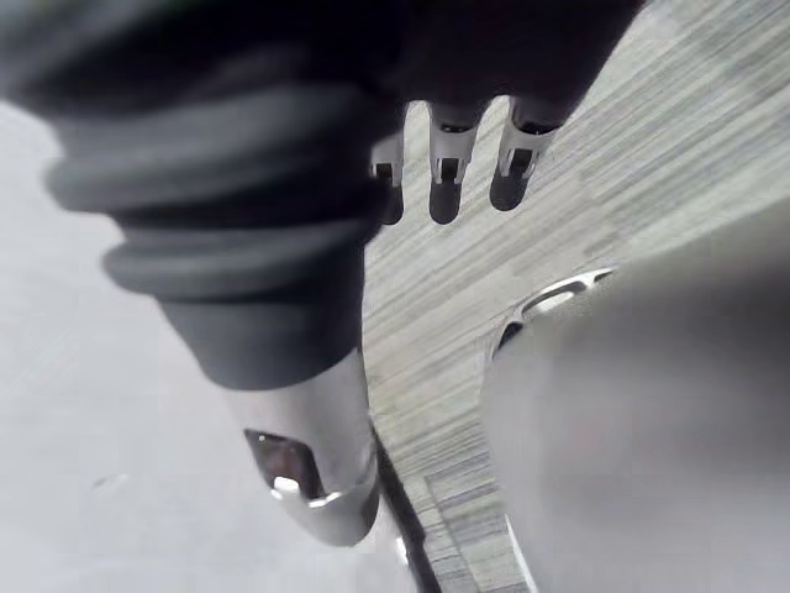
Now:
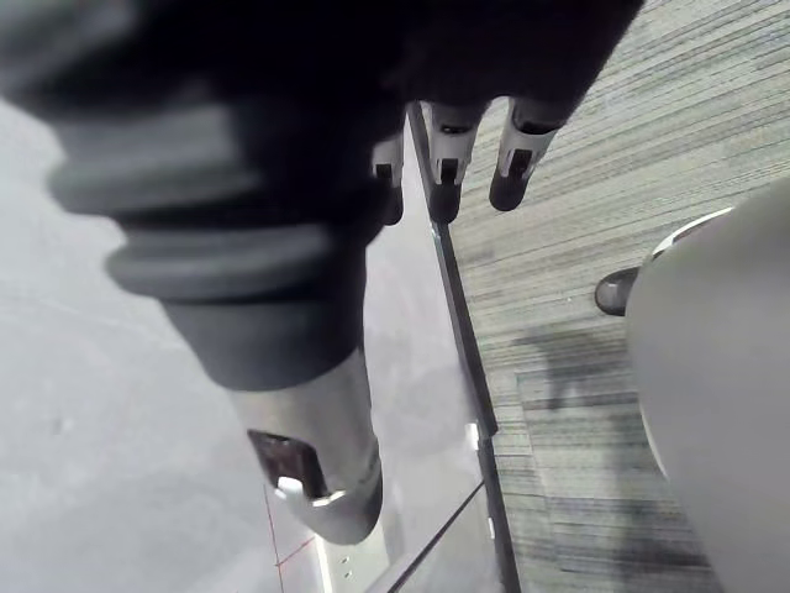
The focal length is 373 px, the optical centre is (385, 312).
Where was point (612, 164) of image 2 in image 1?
[443, 289]
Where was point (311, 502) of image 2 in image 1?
on the gripper
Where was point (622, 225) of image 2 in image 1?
[464, 334]
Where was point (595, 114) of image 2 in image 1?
[420, 253]
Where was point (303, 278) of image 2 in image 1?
on the gripper
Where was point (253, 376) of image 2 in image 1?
on the gripper
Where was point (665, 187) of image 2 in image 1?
[483, 299]
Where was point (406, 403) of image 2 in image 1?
[307, 549]
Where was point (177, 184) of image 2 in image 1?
on the gripper
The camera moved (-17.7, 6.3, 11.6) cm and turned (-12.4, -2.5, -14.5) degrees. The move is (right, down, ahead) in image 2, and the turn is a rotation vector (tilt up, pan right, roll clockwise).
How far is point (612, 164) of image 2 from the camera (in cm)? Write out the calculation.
Same point in image 1: (443, 289)
Lens distortion: small
Corrected for the turn = (443, 289) rotated by (12.4, 2.5, 14.5) degrees = (476, 224)
Shift in x = 476 − 612 = -136 px
Pixels from centre = 476 − 385 = 91 px
Depth = (focal length × move right − pixels from centre × move ahead) ÷ shift = (373 × (-17.7) − 91 × 11.6) ÷ (-136) = (-6602.1 − 1055.6) ÷ (-136) = -7657.7 ÷ (-136) = 56.3 cm
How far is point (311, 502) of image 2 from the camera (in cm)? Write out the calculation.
Same point in image 1: it moves with the camera, so can't triangulate
Depth ≈ 8.1 cm
